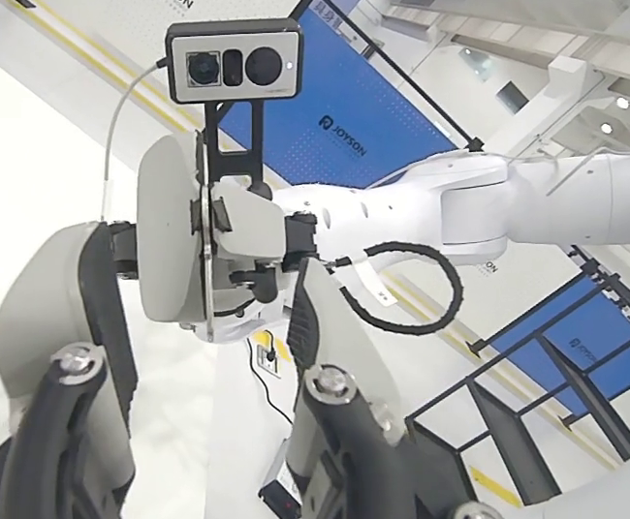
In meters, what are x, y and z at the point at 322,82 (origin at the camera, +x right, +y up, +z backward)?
(0.045, 1.178, -3.183)

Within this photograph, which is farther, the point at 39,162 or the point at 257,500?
the point at 257,500

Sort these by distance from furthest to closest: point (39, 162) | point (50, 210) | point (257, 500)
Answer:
1. point (257, 500)
2. point (39, 162)
3. point (50, 210)

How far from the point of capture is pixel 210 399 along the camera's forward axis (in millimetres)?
460

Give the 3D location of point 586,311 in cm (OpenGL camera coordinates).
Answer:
(238.0, -46.4, -454.4)

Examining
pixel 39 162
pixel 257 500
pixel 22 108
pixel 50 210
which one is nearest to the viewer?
pixel 50 210

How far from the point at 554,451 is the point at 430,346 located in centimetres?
176.9

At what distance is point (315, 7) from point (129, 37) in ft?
4.074

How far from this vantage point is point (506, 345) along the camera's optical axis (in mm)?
4651

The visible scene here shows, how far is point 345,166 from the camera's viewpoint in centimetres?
349.8

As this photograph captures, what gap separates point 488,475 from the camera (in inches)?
111.80

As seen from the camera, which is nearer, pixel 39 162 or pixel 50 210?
pixel 50 210

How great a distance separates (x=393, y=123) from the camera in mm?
3381

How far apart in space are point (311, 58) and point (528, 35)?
4.937 meters

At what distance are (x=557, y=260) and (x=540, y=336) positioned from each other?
95.97 inches

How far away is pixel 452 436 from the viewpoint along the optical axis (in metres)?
2.757

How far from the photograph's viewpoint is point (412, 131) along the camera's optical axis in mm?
3430

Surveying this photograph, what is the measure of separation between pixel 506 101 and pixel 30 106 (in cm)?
715.4

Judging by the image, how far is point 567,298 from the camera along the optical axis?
4.436m

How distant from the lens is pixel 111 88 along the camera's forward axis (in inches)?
112.09

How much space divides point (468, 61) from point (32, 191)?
7.515 metres

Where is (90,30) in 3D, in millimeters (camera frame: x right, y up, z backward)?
(-1424, 1491, -2781)
